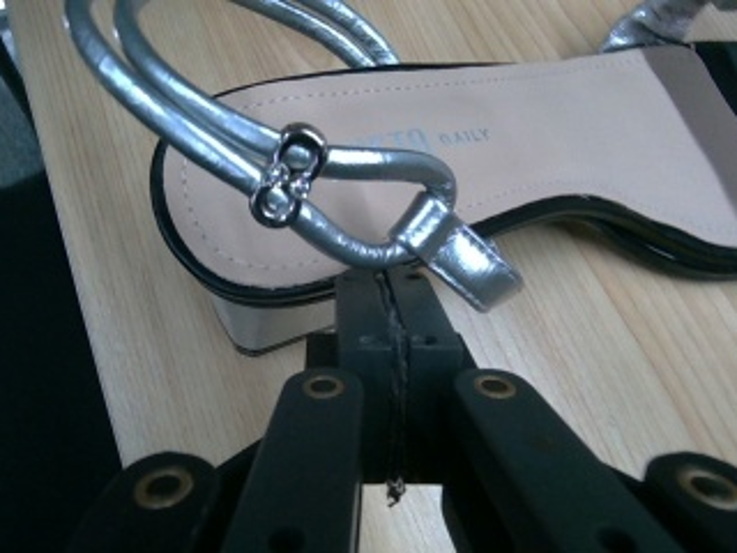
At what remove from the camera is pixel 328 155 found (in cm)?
8.0

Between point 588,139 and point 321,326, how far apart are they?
104mm

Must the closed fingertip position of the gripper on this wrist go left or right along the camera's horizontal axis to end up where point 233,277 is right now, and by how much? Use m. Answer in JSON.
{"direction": "left", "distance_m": 0.034}

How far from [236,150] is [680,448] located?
15.4 centimetres

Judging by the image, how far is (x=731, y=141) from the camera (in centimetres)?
17.7

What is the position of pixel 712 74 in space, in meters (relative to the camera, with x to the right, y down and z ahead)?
(0.122, -0.072, 0.185)

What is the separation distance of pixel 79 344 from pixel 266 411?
0.359 ft

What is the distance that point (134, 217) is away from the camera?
152mm

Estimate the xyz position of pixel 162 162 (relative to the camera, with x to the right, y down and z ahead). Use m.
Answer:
(-0.055, -0.030, 0.129)

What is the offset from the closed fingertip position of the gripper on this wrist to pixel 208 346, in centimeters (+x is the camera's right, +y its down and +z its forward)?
(-4.8, 1.4, 3.1)

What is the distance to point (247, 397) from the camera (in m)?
0.141

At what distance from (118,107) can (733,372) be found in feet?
0.712

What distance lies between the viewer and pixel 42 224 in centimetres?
21.9

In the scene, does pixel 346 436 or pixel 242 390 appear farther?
pixel 242 390

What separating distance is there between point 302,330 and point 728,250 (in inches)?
5.24

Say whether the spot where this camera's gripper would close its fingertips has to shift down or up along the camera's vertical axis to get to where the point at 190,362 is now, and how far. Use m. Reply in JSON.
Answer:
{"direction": "down", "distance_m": 0.019}

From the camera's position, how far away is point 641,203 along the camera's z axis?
0.159m

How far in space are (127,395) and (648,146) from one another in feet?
0.592

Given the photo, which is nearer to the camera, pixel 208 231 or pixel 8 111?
pixel 208 231

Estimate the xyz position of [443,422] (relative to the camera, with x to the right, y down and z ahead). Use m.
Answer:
(0.011, 0.023, 0.078)

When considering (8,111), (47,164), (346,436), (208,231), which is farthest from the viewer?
(8,111)

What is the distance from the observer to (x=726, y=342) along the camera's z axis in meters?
0.167

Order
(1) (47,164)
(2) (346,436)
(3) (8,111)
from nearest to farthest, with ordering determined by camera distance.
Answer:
(2) (346,436) → (1) (47,164) → (3) (8,111)

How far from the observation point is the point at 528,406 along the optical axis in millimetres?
68

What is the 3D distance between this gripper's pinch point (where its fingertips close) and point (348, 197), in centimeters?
2.6

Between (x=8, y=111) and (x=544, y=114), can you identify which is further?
(x=8, y=111)

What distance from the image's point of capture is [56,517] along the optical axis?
0.178 m
